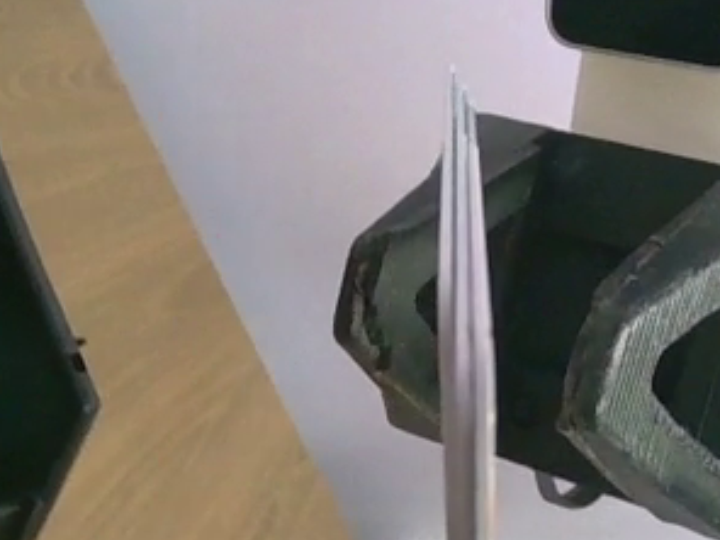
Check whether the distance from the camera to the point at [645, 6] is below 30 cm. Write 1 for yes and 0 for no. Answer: 1
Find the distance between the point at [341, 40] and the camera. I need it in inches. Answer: 25
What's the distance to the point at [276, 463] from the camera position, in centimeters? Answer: 63
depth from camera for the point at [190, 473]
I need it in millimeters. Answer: 529
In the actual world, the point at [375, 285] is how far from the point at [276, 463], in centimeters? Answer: 51
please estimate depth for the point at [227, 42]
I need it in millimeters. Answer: 661
